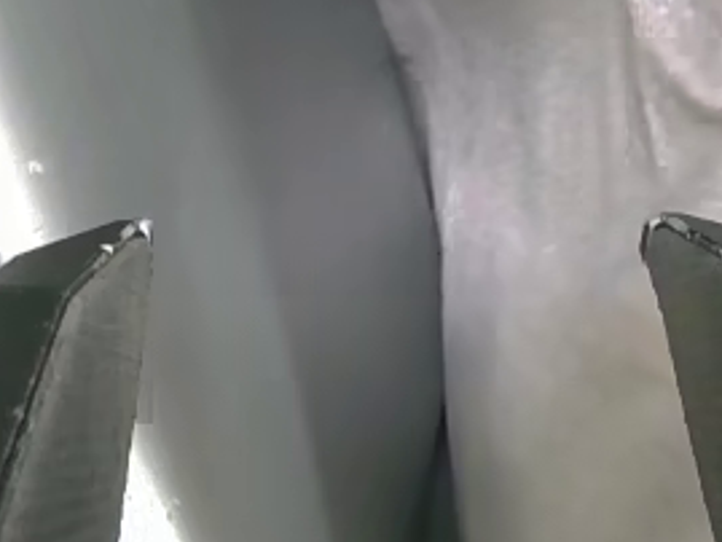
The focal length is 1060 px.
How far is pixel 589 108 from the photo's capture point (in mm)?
153

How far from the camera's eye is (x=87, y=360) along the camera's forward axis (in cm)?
7.6

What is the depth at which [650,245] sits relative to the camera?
0.342 ft

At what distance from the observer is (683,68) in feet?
0.437

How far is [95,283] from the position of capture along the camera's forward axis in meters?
0.080

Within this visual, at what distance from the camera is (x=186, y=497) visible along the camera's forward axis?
14.0cm

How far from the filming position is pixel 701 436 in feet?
0.307
